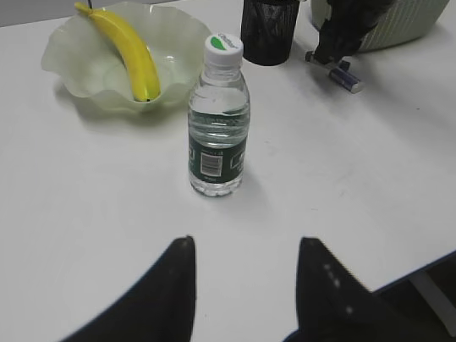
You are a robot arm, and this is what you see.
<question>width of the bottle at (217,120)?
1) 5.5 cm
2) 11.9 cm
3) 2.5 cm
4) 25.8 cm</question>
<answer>1) 5.5 cm</answer>
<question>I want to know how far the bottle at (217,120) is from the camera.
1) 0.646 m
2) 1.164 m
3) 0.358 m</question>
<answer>3) 0.358 m</answer>
